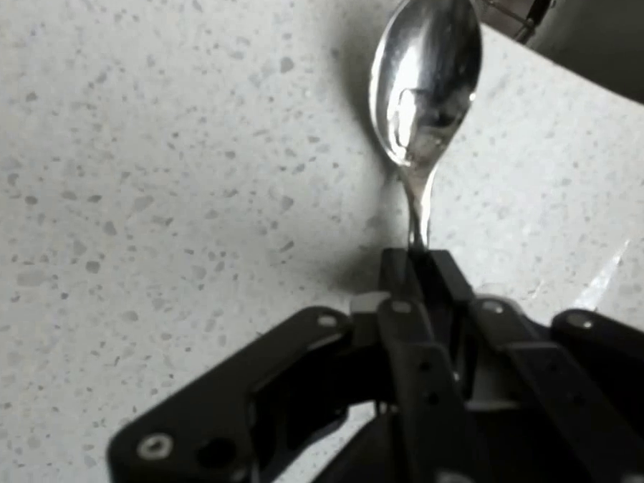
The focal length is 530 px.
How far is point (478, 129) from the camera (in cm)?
16.8
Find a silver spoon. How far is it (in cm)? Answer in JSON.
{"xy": [427, 74], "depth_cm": 15.2}
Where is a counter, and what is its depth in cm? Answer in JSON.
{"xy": [73, 183], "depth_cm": 14.5}
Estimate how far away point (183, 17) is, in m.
0.142
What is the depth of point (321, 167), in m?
0.159
